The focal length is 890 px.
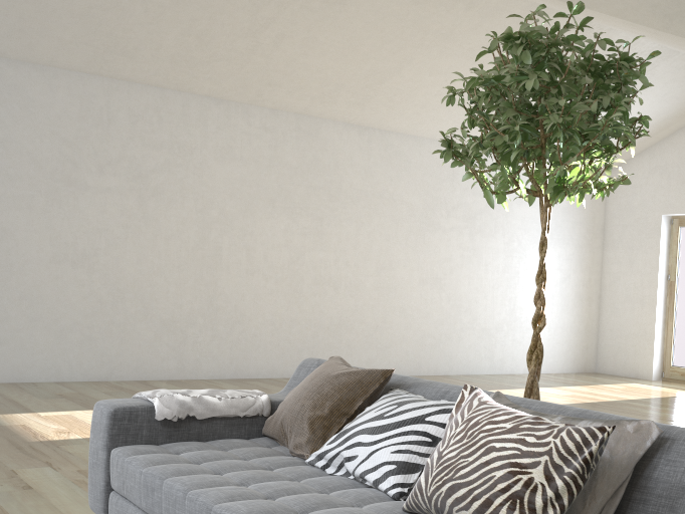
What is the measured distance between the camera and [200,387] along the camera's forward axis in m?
8.36

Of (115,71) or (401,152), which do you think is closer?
(115,71)

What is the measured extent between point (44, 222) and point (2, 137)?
2.57 feet

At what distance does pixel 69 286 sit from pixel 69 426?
104 inches

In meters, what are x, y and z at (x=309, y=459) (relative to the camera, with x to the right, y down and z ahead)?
(-0.10, 0.65, 2.86)

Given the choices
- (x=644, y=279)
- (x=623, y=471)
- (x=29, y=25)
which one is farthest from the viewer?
(x=644, y=279)

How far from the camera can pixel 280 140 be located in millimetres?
9435

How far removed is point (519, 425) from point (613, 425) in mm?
243

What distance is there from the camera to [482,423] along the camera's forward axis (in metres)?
2.18

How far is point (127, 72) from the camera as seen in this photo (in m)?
8.50

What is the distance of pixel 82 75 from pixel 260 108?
1728 millimetres

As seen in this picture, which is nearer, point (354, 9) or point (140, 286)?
point (354, 9)

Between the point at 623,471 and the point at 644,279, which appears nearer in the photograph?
the point at 623,471

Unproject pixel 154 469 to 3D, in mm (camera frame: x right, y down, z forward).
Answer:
(-567, 647, 2772)

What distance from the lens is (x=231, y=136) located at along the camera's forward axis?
916cm

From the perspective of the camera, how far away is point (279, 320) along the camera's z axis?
9.42 meters

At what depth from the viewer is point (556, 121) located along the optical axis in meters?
2.80

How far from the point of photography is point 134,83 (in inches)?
341

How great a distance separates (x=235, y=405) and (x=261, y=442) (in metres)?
0.17

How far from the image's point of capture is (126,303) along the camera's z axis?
8614mm

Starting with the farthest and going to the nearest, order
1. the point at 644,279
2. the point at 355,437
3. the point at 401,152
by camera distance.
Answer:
the point at 644,279 > the point at 401,152 > the point at 355,437

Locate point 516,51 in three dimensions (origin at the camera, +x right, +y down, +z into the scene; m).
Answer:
(0.56, -0.66, 2.84)

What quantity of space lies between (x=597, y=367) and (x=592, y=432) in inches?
410
